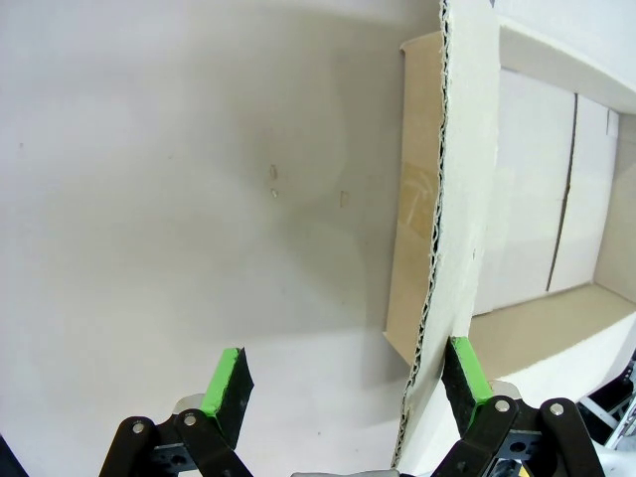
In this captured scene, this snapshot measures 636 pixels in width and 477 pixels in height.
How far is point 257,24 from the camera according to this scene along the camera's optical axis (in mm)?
202

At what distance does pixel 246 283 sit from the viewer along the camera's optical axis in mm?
265

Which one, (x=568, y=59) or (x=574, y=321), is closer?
(x=568, y=59)

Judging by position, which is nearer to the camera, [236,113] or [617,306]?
[236,113]

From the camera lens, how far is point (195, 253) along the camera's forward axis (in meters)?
0.24

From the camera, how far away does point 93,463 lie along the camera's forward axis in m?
0.28

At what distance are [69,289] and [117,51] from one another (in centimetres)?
17.3

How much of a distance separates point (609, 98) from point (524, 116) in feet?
0.40

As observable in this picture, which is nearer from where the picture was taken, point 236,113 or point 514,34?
point 514,34

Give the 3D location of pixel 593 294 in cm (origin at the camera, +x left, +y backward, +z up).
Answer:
(-35.0, -37.6, -5.0)

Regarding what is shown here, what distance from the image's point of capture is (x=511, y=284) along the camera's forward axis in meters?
0.35

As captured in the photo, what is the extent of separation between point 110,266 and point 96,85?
0.13 m

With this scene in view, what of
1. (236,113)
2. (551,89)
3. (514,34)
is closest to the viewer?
(514,34)

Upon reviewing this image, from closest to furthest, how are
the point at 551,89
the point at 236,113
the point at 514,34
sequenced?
1. the point at 514,34
2. the point at 236,113
3. the point at 551,89

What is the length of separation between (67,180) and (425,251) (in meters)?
0.26

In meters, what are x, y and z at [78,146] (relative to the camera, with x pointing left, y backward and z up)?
(0.164, -0.192, 0.073)

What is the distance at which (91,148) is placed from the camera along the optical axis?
0.20m

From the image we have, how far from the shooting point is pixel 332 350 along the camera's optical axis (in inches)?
12.28

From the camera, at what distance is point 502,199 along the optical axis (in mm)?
304

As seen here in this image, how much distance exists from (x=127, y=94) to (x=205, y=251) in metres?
0.12

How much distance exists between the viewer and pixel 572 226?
35.6 centimetres

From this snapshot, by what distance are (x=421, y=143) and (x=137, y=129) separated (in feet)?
0.63

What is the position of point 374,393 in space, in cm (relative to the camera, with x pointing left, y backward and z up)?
(-5.1, -35.0, -14.1)
